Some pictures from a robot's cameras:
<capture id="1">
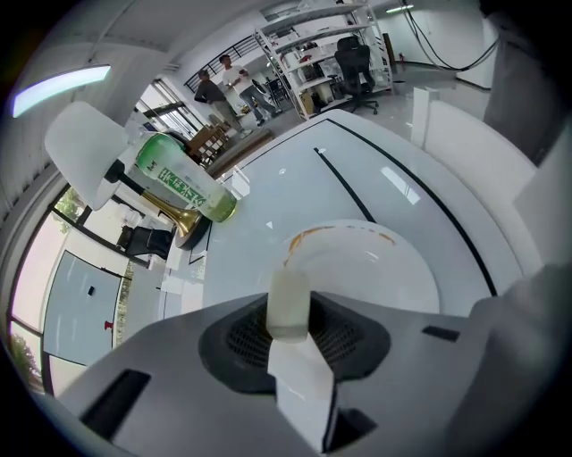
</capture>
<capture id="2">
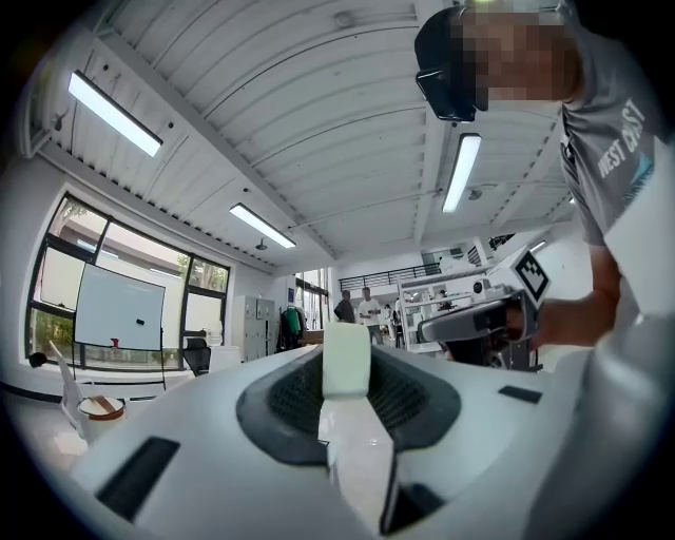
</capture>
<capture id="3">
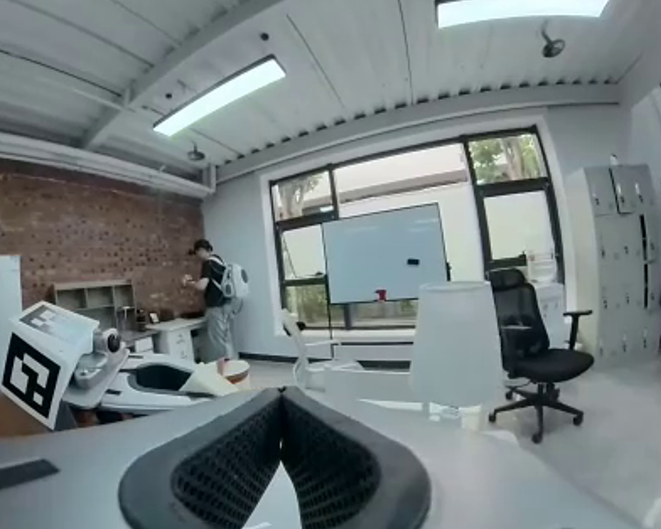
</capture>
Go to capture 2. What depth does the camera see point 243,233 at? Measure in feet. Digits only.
9.0

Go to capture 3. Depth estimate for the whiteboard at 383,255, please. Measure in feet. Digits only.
8.4

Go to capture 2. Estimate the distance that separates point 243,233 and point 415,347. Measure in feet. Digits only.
12.7

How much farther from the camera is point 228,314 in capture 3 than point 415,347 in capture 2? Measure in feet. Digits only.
1.3

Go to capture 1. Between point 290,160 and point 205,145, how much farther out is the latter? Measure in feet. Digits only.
8.7

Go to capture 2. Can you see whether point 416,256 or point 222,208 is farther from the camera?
point 416,256

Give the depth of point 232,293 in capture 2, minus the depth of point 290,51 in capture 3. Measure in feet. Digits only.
5.0

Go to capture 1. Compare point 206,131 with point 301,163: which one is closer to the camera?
point 301,163

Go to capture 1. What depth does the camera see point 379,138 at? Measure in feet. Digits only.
0.6

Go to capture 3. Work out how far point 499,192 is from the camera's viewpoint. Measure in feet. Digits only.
9.1

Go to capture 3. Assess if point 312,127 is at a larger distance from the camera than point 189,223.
No

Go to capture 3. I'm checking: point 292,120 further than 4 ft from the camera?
Yes

